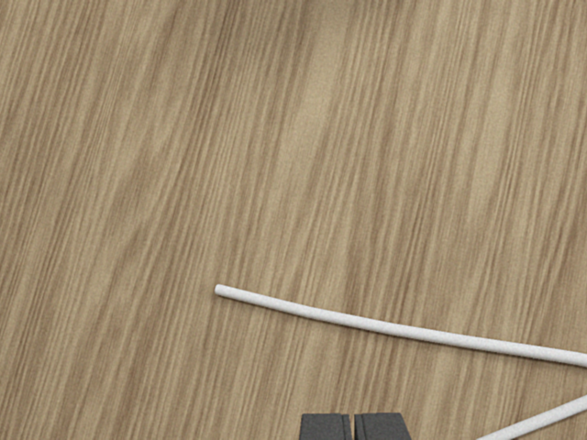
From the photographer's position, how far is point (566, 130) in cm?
28.3

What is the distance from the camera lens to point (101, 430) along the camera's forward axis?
32.6cm

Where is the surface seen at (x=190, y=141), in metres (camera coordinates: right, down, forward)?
(-0.056, -0.043, 0.342)

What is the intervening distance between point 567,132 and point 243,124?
160 mm

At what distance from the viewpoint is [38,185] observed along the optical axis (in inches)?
14.48

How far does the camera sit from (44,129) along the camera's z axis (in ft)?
1.228

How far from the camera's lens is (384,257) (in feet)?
0.976

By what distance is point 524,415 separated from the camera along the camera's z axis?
0.874 ft

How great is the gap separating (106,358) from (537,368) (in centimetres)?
21.4

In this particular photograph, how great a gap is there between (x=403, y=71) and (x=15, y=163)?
233 millimetres

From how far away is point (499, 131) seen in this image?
292 mm

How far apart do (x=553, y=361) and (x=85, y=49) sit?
30.6 cm

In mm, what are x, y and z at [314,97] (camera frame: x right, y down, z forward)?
(11, -63, 324)

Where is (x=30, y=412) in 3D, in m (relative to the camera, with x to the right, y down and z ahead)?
(-0.142, 0.104, 0.341)

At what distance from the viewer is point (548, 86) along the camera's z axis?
0.948 feet

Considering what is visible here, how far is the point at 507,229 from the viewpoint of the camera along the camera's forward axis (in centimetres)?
28.3

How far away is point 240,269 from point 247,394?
62 millimetres
